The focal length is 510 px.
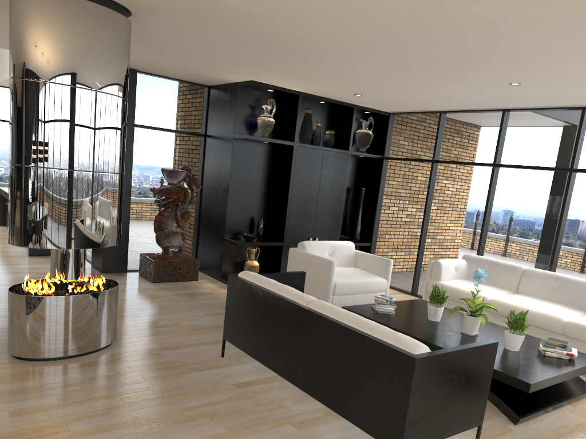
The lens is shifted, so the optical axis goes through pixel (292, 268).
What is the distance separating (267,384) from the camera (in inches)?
156

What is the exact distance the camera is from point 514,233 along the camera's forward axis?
6461 millimetres

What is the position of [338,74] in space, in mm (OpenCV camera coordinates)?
(490, -2090, 5440)

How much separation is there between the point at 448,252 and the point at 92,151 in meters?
5.14

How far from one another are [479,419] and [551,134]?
13.9 feet

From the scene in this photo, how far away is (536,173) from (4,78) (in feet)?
31.2

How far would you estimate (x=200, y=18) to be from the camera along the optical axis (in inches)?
154

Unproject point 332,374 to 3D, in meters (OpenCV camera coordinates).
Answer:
(0.26, 0.69, 3.25)

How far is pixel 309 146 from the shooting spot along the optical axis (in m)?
7.20

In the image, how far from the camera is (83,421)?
3.13 m

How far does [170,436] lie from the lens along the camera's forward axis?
3.07 meters

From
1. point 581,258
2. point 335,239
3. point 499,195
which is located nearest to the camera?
point 581,258

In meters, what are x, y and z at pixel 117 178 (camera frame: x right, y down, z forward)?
(-1.41, -0.72, 4.07)

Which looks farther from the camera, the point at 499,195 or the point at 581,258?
the point at 499,195

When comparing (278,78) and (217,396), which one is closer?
(217,396)

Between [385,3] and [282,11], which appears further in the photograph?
[282,11]

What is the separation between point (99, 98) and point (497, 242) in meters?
5.13

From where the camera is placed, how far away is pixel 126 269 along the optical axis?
712cm

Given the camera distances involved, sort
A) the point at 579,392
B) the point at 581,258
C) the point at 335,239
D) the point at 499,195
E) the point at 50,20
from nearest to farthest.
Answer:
the point at 50,20 → the point at 579,392 → the point at 581,258 → the point at 499,195 → the point at 335,239

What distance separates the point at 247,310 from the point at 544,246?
4.08 meters

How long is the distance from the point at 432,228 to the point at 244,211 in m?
2.77

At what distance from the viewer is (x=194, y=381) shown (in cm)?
387

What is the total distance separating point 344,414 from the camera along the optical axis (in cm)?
318
